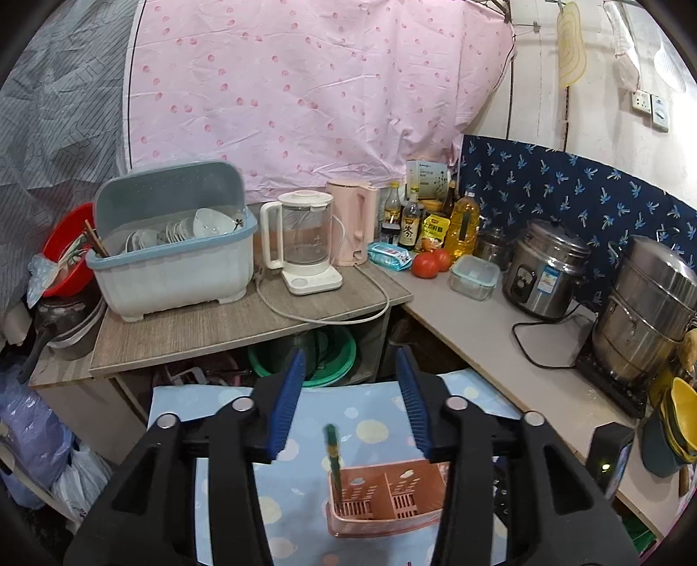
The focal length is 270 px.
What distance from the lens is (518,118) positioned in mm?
842

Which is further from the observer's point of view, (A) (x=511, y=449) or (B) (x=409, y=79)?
(B) (x=409, y=79)

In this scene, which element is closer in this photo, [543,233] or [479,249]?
[543,233]

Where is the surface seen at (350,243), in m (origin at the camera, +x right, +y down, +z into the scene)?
(0.004, -0.114, 0.776)

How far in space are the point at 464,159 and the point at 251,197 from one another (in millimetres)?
953

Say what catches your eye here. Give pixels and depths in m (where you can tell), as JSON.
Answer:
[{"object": "green chopstick", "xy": [333, 453]}, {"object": "pink utensil holder", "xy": [384, 501], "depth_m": 0.232}]

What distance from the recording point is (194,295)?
531 millimetres

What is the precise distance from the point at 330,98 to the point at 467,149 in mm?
697

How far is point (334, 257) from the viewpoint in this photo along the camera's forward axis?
787 millimetres

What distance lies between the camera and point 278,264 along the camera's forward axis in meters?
0.677

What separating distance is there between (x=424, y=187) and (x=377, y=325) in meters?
0.646

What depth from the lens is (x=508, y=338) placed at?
59.6 cm

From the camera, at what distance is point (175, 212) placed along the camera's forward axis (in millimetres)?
618

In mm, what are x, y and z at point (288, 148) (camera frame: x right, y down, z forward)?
(-184, -406, 726)

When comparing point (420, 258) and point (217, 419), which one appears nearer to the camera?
point (217, 419)

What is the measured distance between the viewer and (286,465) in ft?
1.108

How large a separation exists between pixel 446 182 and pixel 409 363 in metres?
1.210

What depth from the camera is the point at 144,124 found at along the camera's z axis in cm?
46.4
